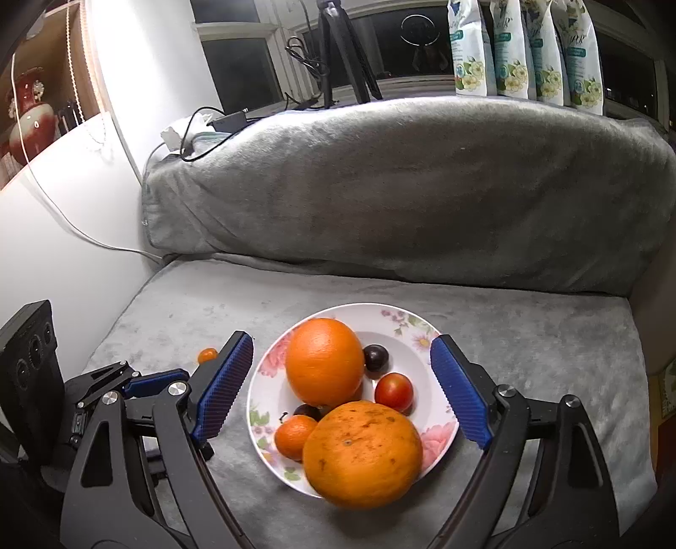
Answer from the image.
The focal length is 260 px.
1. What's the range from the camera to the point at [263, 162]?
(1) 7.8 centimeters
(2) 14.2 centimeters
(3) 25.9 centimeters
3
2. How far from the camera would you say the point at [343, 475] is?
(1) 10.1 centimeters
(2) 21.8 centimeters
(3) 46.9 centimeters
1
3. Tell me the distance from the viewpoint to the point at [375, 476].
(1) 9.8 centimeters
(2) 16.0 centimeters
1
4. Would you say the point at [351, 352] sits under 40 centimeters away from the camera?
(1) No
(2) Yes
2
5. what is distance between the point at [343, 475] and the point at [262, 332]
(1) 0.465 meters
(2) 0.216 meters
2
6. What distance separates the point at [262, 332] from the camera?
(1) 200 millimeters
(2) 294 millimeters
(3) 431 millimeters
2
